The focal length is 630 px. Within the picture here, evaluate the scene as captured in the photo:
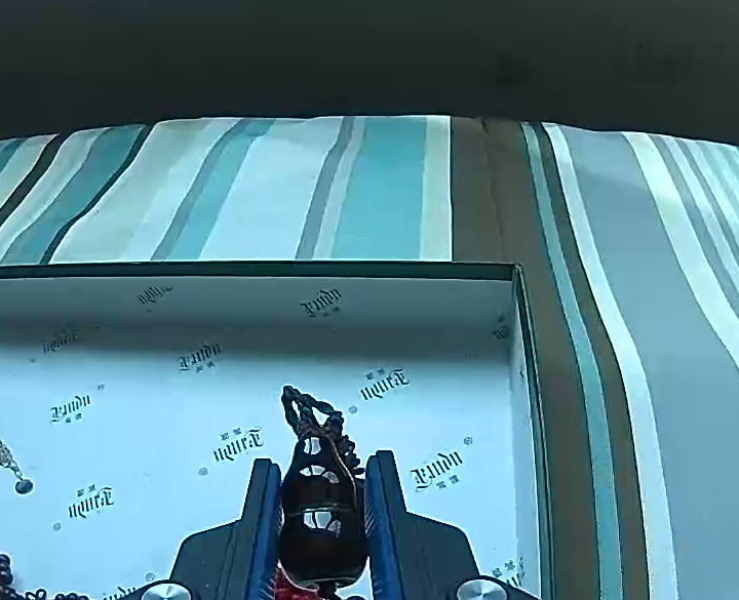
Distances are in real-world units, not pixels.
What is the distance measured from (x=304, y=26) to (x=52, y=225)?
1.245 feet

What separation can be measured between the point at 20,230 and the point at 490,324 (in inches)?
11.92

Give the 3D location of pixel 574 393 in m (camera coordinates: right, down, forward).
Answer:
(0.080, 0.036, 0.233)

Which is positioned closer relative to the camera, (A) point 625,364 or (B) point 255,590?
(B) point 255,590

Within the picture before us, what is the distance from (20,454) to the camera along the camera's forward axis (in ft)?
0.73

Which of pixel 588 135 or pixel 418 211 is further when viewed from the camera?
pixel 588 135

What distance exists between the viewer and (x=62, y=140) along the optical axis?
455 millimetres

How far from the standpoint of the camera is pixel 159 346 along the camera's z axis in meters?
0.26

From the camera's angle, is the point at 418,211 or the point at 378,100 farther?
the point at 378,100

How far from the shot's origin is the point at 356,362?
0.25 m

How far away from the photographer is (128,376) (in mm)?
249

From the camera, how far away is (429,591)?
3.14 inches

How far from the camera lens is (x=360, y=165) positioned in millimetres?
376

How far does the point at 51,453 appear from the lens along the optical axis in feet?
0.73

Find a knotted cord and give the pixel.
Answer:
(313, 413)

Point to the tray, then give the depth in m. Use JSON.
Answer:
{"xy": [512, 292], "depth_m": 0.237}

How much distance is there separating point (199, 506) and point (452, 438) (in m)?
0.09

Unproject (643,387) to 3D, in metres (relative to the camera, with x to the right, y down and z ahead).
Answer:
(0.110, 0.034, 0.232)

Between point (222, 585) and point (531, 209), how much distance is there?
0.30 metres
